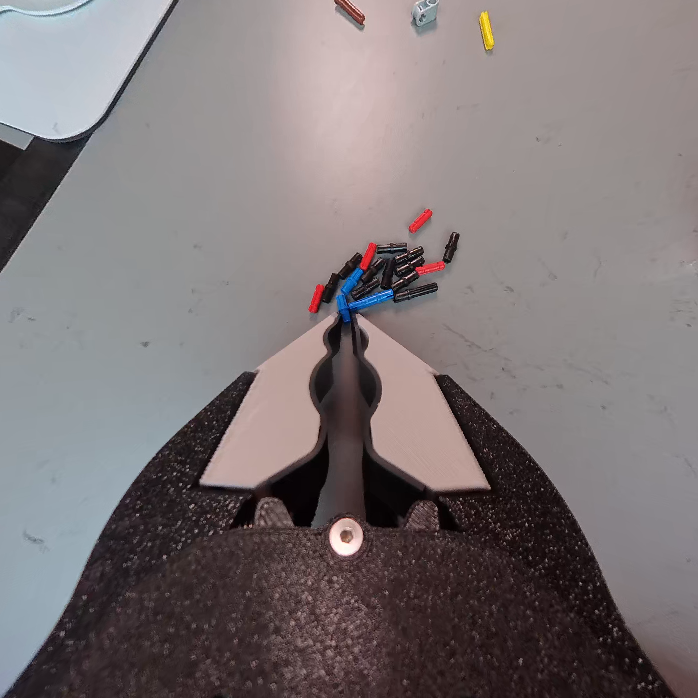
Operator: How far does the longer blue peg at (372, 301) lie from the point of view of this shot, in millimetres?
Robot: 150mm
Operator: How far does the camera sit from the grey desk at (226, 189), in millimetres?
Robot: 169mm
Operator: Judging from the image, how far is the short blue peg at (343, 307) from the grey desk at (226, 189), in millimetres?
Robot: 100mm
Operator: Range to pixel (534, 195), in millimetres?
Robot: 162mm
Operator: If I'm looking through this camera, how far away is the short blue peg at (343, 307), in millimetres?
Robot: 150mm
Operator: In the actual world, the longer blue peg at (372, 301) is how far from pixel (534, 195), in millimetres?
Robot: 110mm
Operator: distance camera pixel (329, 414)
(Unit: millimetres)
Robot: 148mm
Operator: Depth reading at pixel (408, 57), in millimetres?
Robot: 179mm
